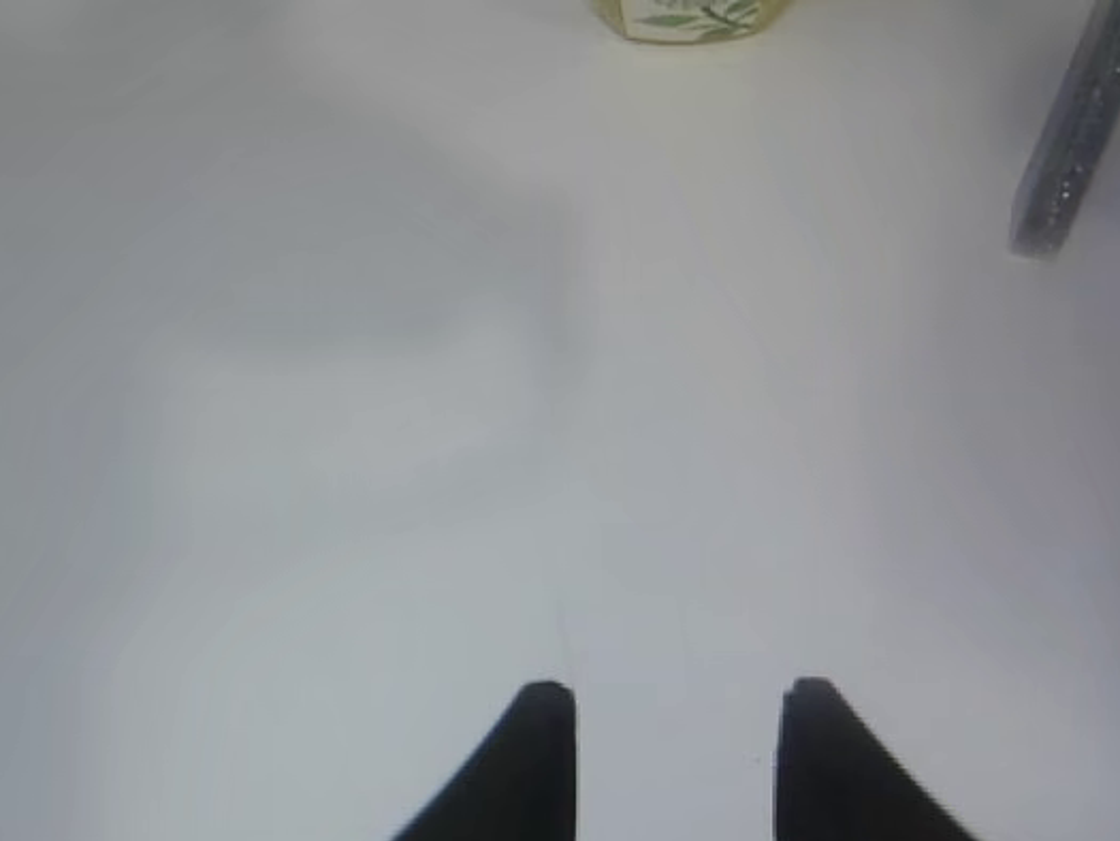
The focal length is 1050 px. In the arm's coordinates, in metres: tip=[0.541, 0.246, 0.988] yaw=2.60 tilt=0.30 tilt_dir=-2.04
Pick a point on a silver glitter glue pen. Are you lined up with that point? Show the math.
Silver glitter glue pen: pixel (1118, 33)
Where the gripper would land: (684, 539)
Error right in the picture ≈ 0.129 m
Error up in the picture ≈ 0.157 m
Picture right, in the arm's axes = (cos(yaw), sin(yaw)) = (cos(2.60), sin(2.60)) = (-0.857, 0.516)
Picture up, in the arm's axes = (-sin(yaw), cos(yaw)) = (-0.516, -0.857)
Move = error right · picture right + error up · picture up = 0.129 · (-0.857, 0.516) + 0.157 · (-0.516, -0.857) = (-0.192, -0.068) m
Target = tip + move = (0.541, 0.246) + (-0.192, -0.068) = (0.349, 0.178) m
Distance to move = √((-0.192)² + (-0.068)²) = 0.204 m
Lined up (within 0.02 m)? 0.204 ≥ 0.02, so no
